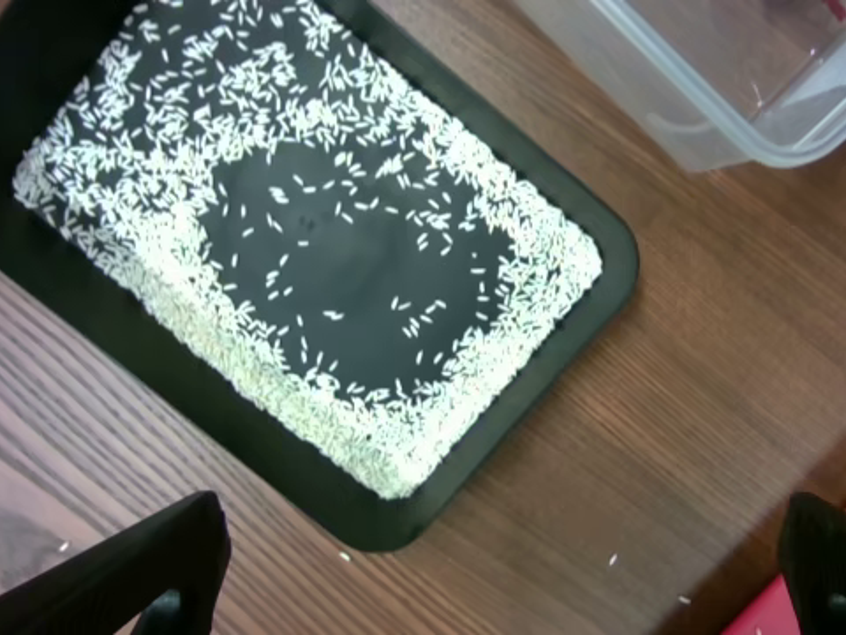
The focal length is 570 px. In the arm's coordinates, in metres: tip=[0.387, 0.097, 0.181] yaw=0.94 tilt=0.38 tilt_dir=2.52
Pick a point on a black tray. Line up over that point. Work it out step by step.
Black tray: at (36, 55)
Spot straight below the gripper: (506, 358)
Gap right in the picture ≈ -0.212 m
Gap up in the picture ≈ 0.136 m
Picture right, in the arm's axes = (cos(yaw), sin(yaw)) = (cos(0.94), sin(0.94)) = (0.590, 0.808)
Picture up, in the arm's axes = (-sin(yaw), cos(yaw)) = (-0.808, 0.590)
Move = gap right × picture right + gap up × picture up = -0.212 × (0.590, 0.808) + 0.136 × (-0.808, 0.590) = (-0.235, -0.091) m
Goal = tip + move = (0.387, 0.097) + (-0.235, -0.091) = (0.152, 0.006) m
Distance to move = √((-0.235)² + (-0.091)²) = 0.252 m
Lined up to begin with (within 0.02 m)? 0.252 ≥ 0.02, so no
